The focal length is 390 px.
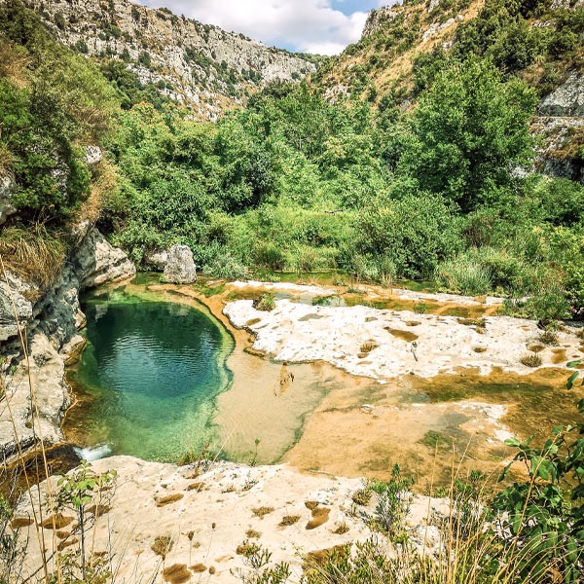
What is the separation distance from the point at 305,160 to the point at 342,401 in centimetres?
3012

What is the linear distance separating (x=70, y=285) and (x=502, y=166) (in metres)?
22.3

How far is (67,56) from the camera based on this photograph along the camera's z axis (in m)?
26.0

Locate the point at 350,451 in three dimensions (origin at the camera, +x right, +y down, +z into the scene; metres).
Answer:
(1.03, 2.79, 6.81)

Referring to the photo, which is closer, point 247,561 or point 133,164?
point 247,561

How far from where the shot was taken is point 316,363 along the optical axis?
410 inches

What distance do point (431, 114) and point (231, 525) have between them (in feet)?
79.2

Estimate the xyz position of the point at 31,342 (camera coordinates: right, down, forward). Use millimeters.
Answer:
(-6433, 1238, 9617)

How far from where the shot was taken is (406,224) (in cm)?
1842

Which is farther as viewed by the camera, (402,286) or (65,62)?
(65,62)

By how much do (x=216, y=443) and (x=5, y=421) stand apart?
12.3 ft

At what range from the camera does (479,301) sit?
13.6m

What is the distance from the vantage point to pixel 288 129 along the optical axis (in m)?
41.3

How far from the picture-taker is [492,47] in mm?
39688

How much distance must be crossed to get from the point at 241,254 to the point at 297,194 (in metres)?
10.2

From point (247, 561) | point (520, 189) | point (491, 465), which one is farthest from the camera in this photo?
point (520, 189)

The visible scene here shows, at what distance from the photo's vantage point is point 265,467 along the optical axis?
638cm

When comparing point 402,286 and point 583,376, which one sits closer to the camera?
point 583,376

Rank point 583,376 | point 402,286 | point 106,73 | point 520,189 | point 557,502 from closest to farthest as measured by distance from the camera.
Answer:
point 557,502
point 583,376
point 402,286
point 520,189
point 106,73

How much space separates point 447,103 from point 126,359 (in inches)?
864

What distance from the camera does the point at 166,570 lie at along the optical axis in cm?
400

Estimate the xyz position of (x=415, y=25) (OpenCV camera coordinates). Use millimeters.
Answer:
(19937, -43106, 63031)

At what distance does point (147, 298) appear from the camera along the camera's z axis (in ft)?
54.0
